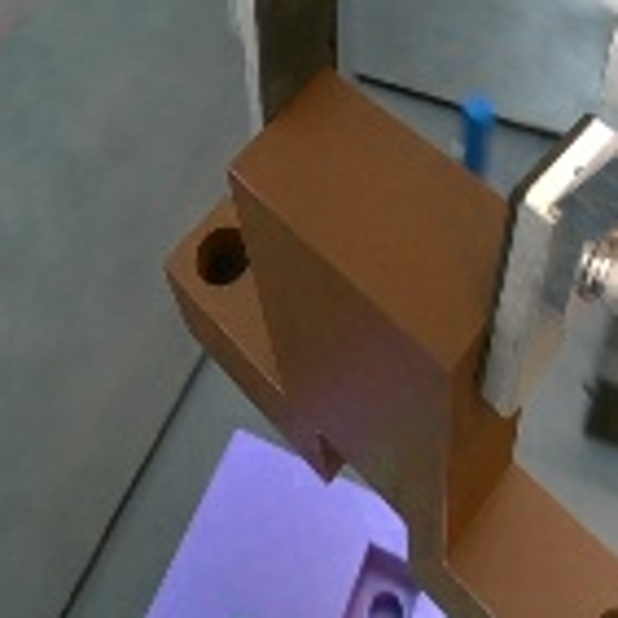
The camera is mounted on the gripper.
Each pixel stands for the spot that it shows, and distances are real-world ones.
Can you estimate how far point column 300, row 339 is from point column 506, row 506?
Answer:
~2.9 inches
Which is at a greater distance from the camera, point column 497, row 15 or point column 159, row 383?
Answer:
point column 497, row 15
How far is point column 453, row 453 from me, looking through this camera?
Answer:
~6.1 inches
Can you tell how far point column 300, row 339 is from the camera?
Answer:
~7.4 inches
Depth to point column 67, row 313, please.
Answer:
~18.1 inches
Okay, point column 506, row 506 versus point column 541, row 6: which one's closer to the camera?
Answer:
point column 506, row 506
How far apart are point column 159, row 383 and point column 67, row 313 in real space, point to point?
Answer:
~2.8 inches
